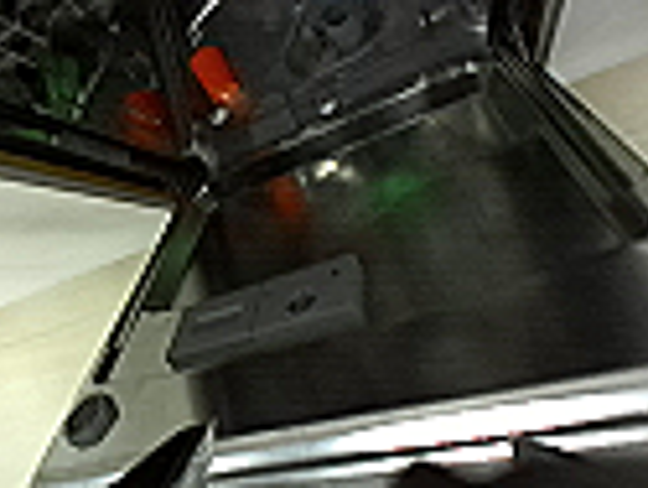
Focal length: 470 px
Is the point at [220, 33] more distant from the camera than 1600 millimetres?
nope
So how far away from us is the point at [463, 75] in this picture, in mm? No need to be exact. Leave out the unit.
689
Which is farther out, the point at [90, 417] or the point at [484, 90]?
point at [484, 90]
